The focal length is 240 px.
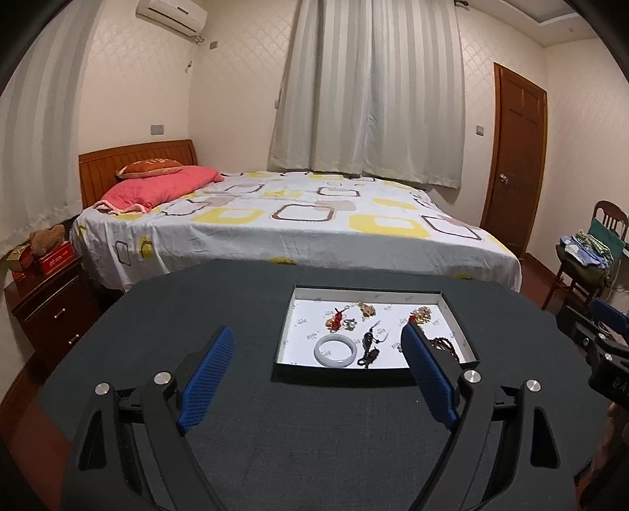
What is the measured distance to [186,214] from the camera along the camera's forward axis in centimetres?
85.6

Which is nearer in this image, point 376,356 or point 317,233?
point 376,356

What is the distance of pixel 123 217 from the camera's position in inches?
31.70

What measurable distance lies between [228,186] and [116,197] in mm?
728

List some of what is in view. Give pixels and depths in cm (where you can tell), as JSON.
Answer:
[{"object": "nightstand", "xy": [43, 298]}, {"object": "red charm", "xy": [336, 319], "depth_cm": 45.2}, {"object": "cord", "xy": [368, 346]}, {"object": "bed", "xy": [295, 219], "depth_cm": 80.5}, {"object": "white bangle", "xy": [335, 350]}, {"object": "round dark table", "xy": [314, 444], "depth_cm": 23.6}]

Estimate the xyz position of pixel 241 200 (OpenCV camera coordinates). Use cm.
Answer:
(-35.6, -29.6, 106.4)

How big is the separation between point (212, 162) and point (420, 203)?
6.147 ft

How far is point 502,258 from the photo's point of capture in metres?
0.64

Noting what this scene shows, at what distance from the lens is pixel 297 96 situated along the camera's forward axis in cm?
163.9

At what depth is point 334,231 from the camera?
0.70 metres

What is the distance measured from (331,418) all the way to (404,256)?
0.52m

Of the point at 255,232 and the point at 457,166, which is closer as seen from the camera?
the point at 255,232

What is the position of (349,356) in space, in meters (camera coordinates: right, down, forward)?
(0.051, 0.148, 0.364)

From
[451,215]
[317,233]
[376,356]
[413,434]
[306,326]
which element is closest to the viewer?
[413,434]

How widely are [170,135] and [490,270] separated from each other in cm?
243.6

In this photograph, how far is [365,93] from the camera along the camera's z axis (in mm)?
1547

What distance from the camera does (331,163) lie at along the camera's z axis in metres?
1.87

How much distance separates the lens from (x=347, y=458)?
21.8 cm
